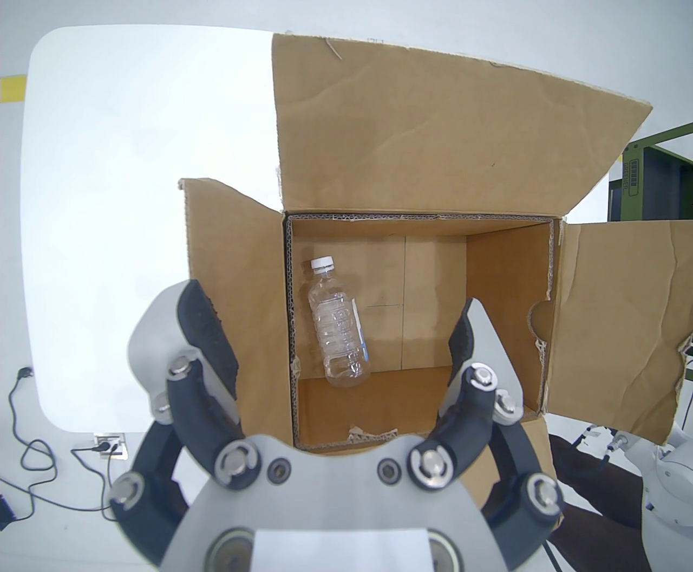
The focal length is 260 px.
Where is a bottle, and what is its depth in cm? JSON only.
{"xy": [335, 314], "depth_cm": 35.3}
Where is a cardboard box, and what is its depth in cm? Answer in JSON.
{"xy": [436, 173], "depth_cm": 21.1}
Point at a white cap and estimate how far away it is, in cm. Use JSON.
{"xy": [321, 265], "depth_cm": 36.6}
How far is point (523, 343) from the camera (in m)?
0.33
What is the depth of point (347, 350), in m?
0.36
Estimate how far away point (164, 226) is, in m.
0.36
